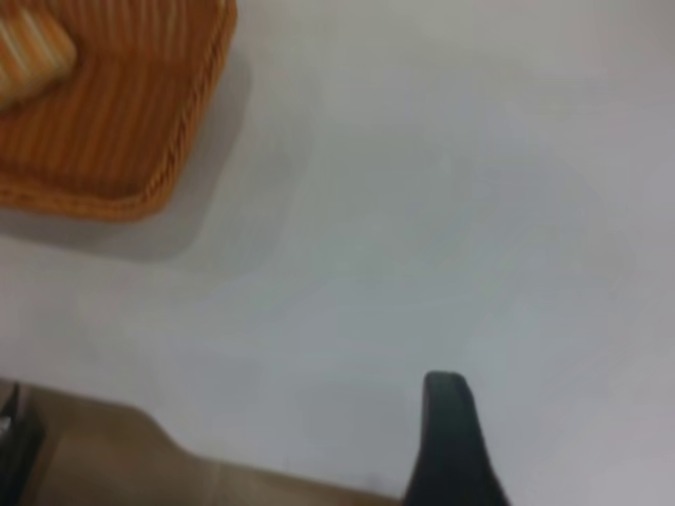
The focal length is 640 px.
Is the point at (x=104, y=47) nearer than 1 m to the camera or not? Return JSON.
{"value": true}
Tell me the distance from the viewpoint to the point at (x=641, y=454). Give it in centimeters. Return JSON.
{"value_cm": 48.6}
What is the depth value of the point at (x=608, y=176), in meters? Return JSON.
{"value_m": 0.551}
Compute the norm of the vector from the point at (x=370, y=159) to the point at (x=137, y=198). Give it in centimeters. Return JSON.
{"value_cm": 20.6}
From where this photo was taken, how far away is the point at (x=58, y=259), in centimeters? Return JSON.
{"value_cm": 51.2}
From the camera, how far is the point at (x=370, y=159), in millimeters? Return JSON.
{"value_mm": 547}
